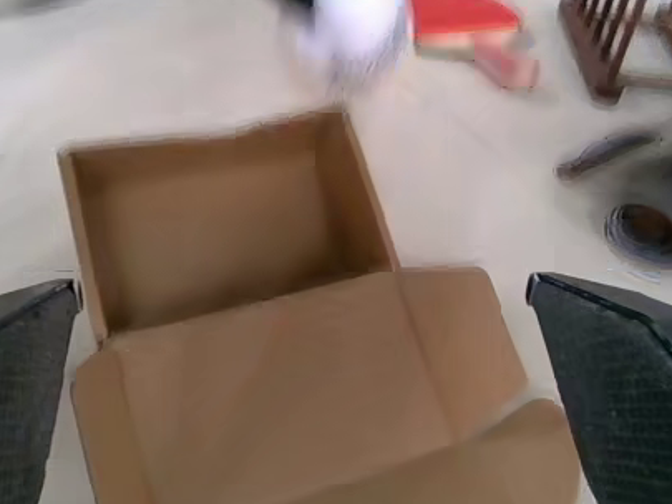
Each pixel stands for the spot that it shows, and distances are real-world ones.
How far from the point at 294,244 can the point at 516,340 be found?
5.21 inches

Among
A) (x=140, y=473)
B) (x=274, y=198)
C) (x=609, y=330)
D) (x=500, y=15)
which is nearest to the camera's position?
(x=609, y=330)

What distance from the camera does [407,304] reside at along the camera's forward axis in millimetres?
312

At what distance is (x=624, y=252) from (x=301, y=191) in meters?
0.204

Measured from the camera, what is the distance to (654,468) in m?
0.075

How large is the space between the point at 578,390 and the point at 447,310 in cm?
22.2

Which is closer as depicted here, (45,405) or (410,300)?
(45,405)

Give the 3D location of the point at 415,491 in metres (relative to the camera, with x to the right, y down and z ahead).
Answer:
(0.033, 0.099, 0.277)

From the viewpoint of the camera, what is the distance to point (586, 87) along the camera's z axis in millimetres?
567

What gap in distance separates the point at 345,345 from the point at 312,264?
7.8cm

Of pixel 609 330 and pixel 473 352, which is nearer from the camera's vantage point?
pixel 609 330

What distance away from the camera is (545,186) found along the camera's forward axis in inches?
18.06

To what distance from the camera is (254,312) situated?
0.961 feet

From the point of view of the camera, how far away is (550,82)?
0.570 meters

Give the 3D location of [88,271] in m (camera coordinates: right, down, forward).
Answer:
(-0.112, 0.009, 0.289)

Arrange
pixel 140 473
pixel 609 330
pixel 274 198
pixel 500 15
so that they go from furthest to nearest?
pixel 500 15 > pixel 274 198 > pixel 140 473 > pixel 609 330

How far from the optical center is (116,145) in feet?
1.026

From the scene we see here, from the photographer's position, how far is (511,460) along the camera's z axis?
29.1cm

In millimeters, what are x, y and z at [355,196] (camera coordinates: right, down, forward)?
(10, -29, 344)

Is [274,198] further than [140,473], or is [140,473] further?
[274,198]

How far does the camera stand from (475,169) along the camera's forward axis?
46.9 cm

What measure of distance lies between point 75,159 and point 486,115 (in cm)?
33.3

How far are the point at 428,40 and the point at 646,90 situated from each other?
18.7cm
